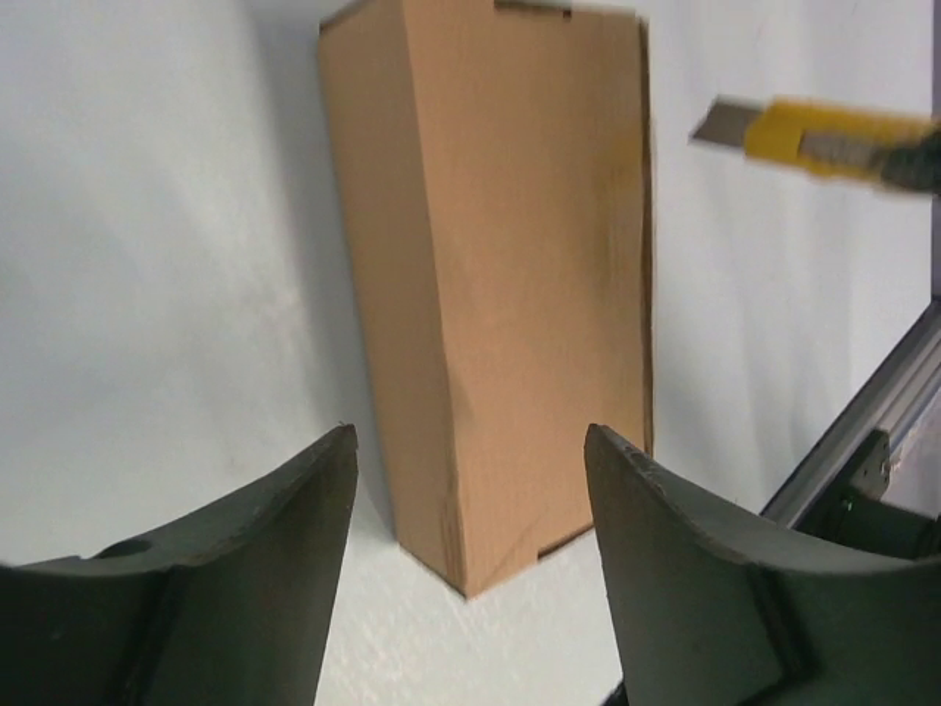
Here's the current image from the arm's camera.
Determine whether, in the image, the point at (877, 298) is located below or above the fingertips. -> Above.
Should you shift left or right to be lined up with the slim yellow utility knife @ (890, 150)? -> Right.
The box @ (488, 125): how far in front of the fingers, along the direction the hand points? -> 6.9 centimetres.
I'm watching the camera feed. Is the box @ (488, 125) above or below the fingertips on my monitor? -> Above.
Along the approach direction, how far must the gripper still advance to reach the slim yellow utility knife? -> 7.6 centimetres.
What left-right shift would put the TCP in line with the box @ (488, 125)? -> 0.5 centimetres right.
